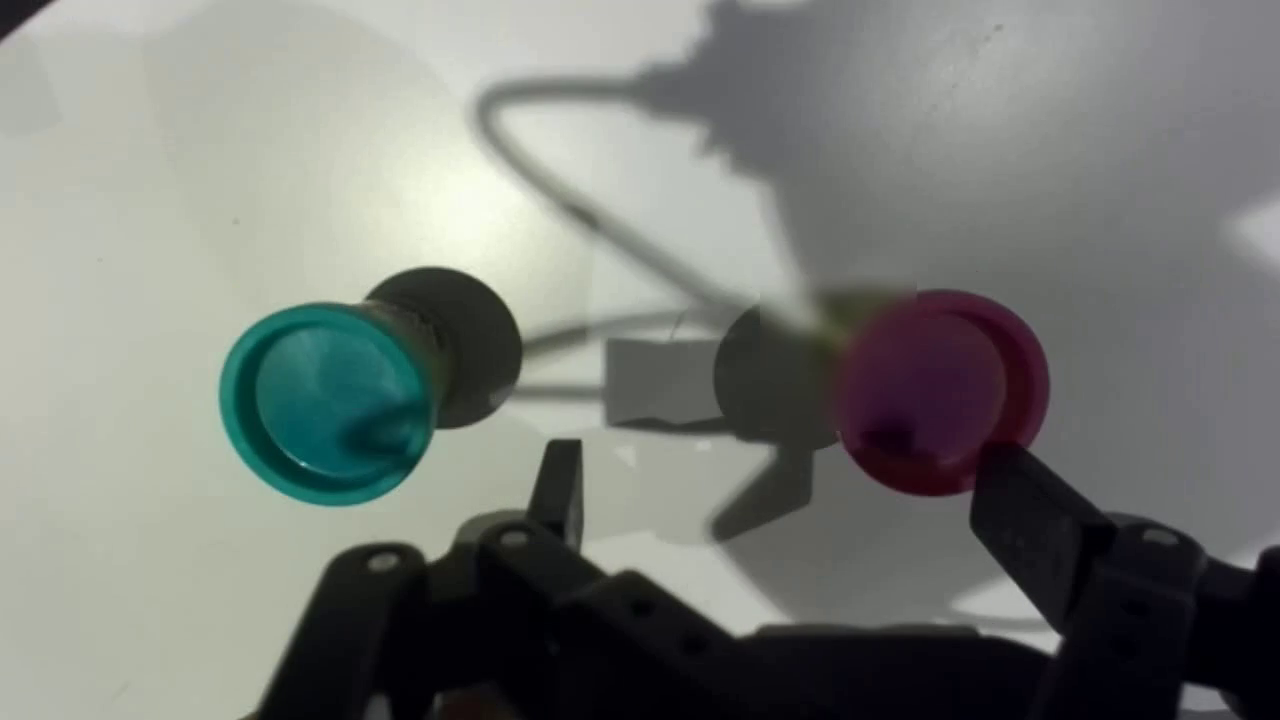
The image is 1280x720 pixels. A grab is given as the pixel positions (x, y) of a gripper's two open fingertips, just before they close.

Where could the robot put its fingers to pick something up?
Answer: [[275, 270], [455, 473]]

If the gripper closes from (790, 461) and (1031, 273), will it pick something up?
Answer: Yes

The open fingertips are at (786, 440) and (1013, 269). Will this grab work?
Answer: Yes

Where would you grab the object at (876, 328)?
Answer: [[806, 456], [990, 254]]

